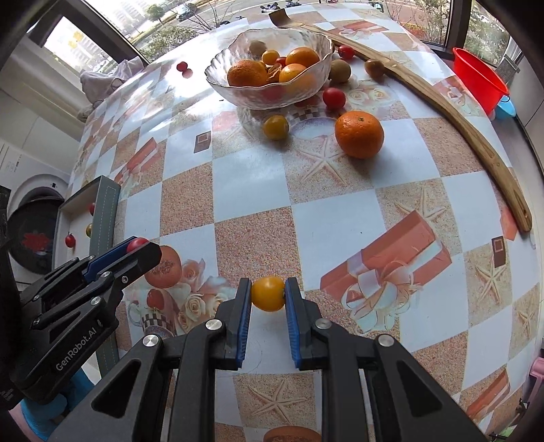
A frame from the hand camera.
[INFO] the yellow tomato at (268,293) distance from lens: 112 mm.
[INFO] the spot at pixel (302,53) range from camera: 149 mm.
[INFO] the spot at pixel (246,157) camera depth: 179 mm.
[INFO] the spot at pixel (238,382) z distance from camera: 139 mm.
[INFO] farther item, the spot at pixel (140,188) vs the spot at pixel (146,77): The spot at pixel (146,77).
